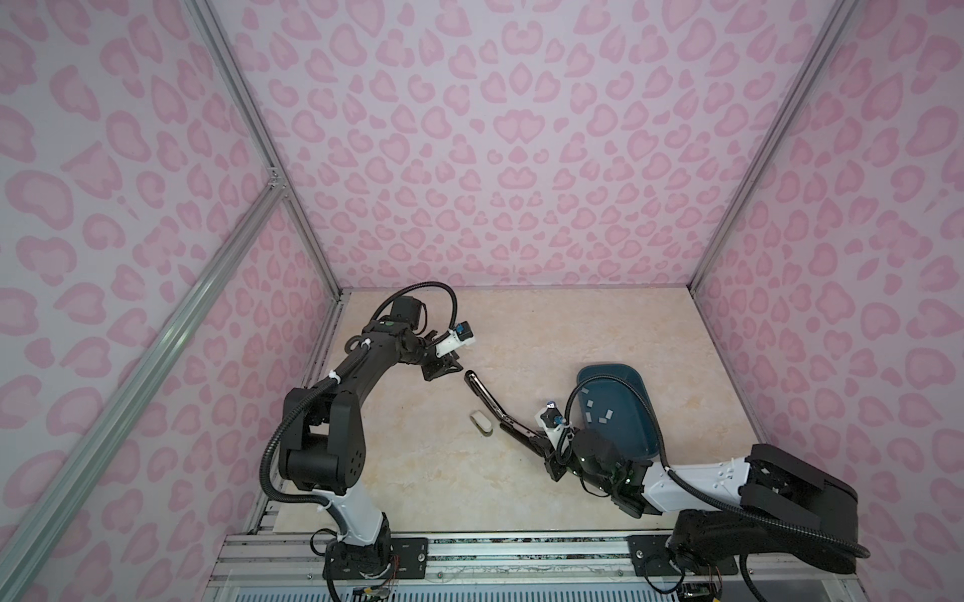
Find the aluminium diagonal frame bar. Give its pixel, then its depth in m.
(248, 225), 0.815 m
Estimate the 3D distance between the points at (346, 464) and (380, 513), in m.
0.242
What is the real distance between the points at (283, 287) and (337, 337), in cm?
21.0
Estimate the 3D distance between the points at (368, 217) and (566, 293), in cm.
64.6
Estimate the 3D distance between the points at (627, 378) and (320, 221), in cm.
94.7
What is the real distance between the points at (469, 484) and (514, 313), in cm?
52.5
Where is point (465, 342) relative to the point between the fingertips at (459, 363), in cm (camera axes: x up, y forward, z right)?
5.7, -9.3, 2.1
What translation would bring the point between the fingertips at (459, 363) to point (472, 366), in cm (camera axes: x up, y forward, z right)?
-2.4, 14.1, 2.3
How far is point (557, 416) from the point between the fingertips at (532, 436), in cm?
14.5
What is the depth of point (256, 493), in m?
0.881
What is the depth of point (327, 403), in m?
0.508
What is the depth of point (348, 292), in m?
1.251
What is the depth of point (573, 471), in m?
0.728
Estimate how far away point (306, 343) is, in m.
1.118
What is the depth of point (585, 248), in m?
1.157
